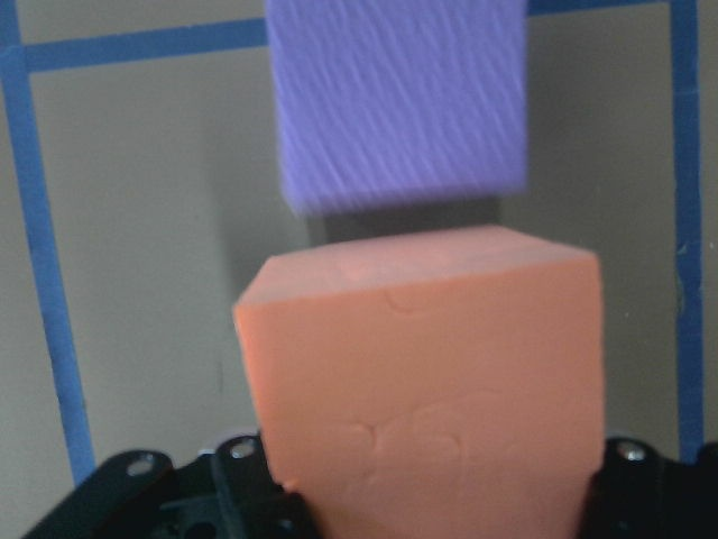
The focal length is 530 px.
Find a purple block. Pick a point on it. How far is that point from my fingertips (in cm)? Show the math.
Where the fingertips would meet: at (405, 395), depth ≈ 15.9 cm
Purple block: at (402, 92), depth ≈ 13.2 cm
Forward = object depth − fingertip depth = 13.2 − 15.9 = -2.7 cm
Right of the fingertips ≈ -0.3 cm
Down from the fingertips ≈ -8.3 cm
Straight-line distance = √(forward² + right² + down²) = √((-2.7)² + (-0.3)² + (-8.3)²) = 8.7 cm
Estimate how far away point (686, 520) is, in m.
0.090
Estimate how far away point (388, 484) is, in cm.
9.6
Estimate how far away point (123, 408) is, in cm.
20.5
